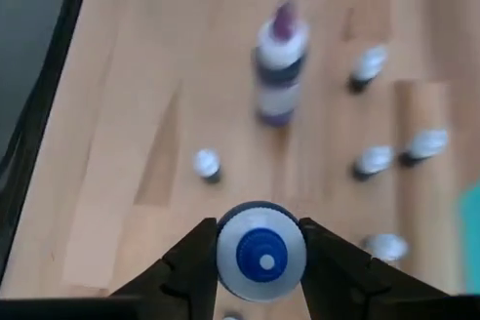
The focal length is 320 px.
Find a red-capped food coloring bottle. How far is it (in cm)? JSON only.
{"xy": [284, 33], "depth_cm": 18.4}
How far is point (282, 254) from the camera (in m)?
0.090
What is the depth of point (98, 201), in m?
0.272
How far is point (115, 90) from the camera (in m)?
0.301
